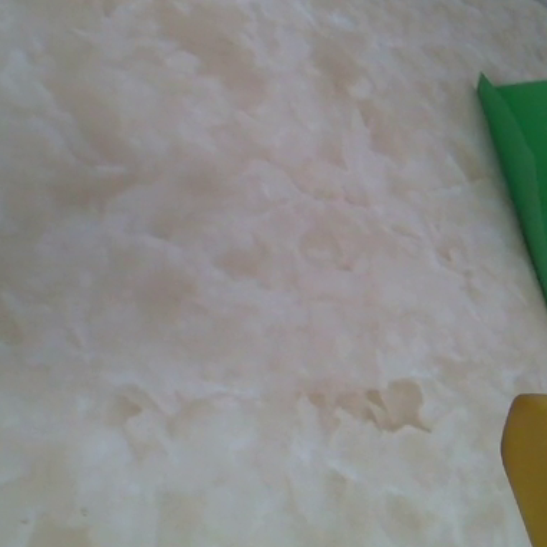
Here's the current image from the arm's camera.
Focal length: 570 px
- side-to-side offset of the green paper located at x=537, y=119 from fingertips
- Looks like 22.4 centimeters to the right.
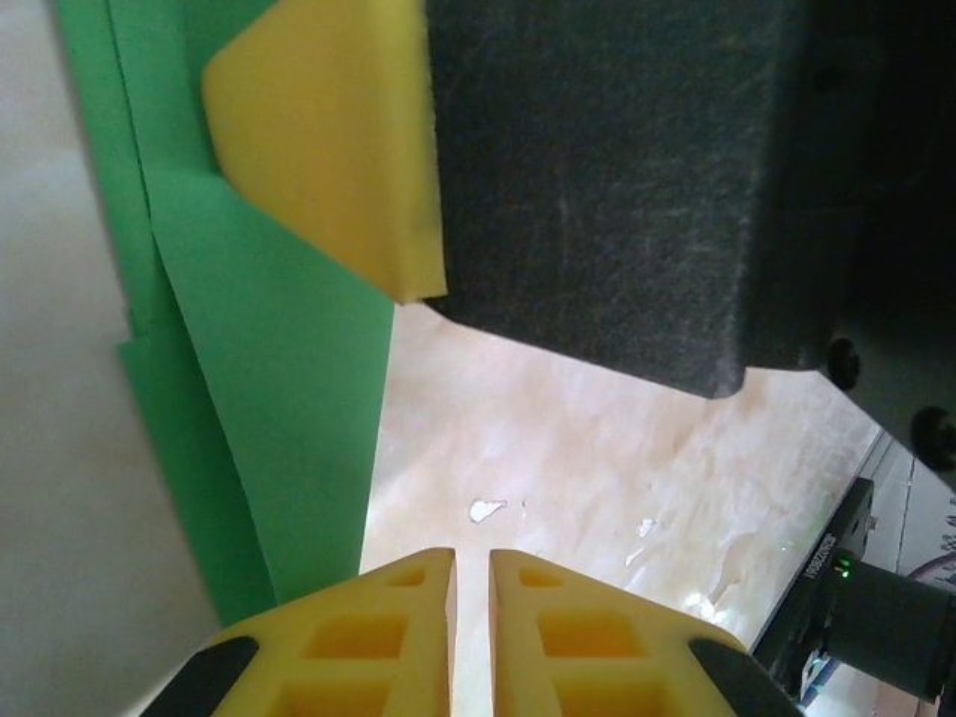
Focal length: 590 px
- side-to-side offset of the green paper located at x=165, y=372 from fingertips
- Looks like 4.1 centimeters to the left.
